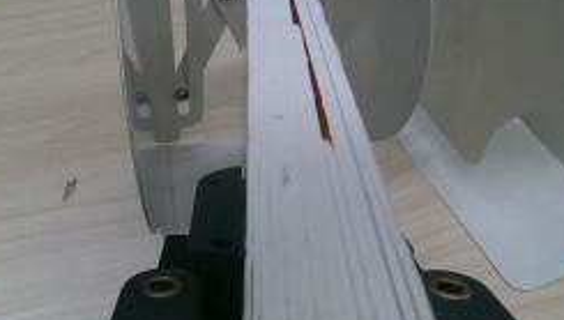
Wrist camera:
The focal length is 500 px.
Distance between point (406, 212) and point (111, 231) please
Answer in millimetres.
159
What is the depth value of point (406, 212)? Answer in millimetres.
282
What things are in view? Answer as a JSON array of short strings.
["gripper with black mounts and pale plates", "long white object with lengthwise lines and a red streak", "grey panel with a bent base", "light wood-grain surface"]
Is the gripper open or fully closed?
It is open, with its two sides apart.
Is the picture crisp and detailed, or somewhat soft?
The picture is somewhat soft and lacks fine detail.
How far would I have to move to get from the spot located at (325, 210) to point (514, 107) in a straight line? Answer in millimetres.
198
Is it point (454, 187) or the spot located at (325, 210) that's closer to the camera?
spot located at (325, 210)
